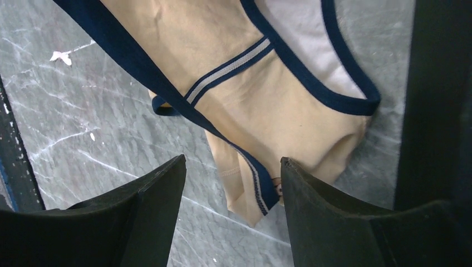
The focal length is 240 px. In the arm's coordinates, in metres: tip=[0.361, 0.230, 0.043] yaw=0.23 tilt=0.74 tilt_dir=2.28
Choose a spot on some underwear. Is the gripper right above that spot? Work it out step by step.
Underwear: pixel (273, 87)
Going straight down, the gripper lands at: (236, 158)
Offset right in the picture ≈ 0.022 m
Offset up in the picture ≈ 0.045 m
Picture right, in the arm's axes = (cos(yaw), sin(yaw)) = (cos(0.23), sin(0.23)) = (0.974, 0.228)
Picture up, in the arm's axes = (-sin(yaw), cos(yaw)) = (-0.228, 0.974)
Move = offset right · picture right + offset up · picture up = 0.022 · (0.974, 0.228) + 0.045 · (-0.228, 0.974) = (0.011, 0.049) m
Target = tip + move = (0.361, 0.230) + (0.011, 0.049) = (0.372, 0.279) m
Length of the move = √(0.011² + 0.049²) = 0.050 m
Lined up (within 0.02 m)? 0.050 ≥ 0.02, so no
